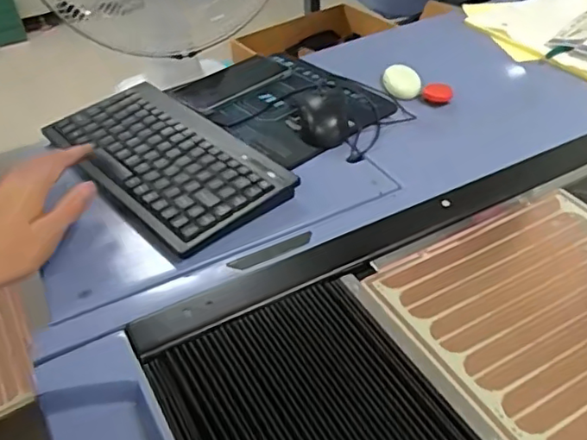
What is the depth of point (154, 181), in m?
0.621
